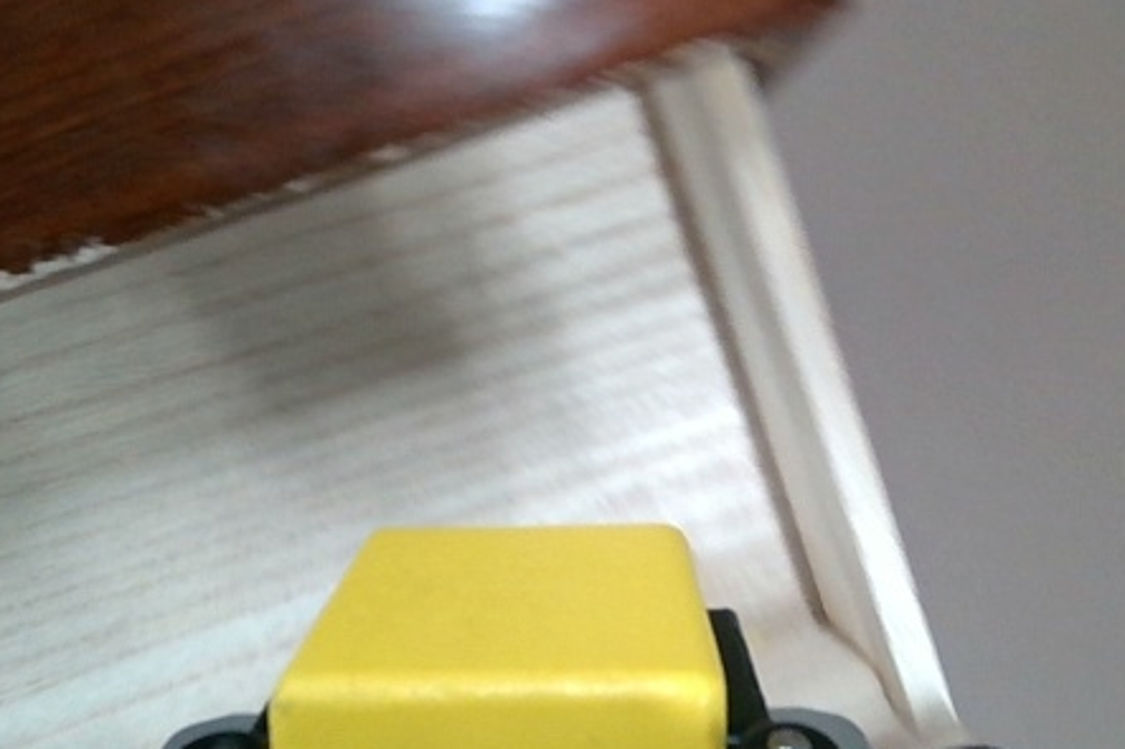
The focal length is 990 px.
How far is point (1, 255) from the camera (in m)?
0.166
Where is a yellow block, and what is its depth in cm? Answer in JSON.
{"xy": [499, 712], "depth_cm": 10.7}
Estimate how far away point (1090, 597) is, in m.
0.388
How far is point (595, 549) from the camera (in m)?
0.142
